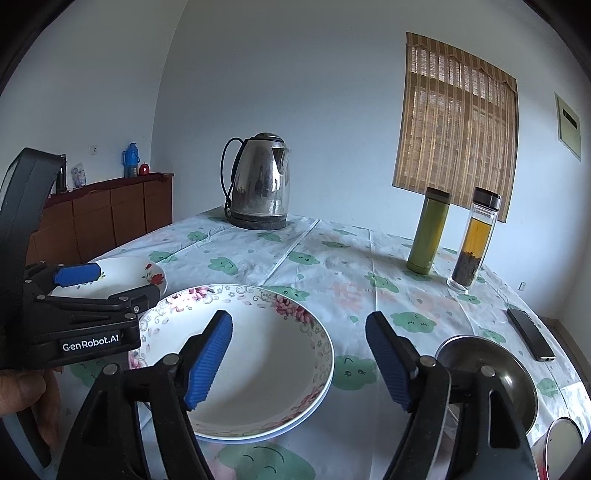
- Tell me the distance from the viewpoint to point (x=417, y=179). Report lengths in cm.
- 156.4 centimeters
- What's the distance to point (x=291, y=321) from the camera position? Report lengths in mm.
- 226 millimeters
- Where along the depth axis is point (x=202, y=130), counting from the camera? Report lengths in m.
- 1.817 meters
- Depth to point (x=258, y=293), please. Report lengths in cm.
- 24.5 centimeters
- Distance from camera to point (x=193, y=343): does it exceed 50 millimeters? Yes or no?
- yes
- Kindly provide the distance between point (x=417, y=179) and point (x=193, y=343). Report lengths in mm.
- 1894 millimeters
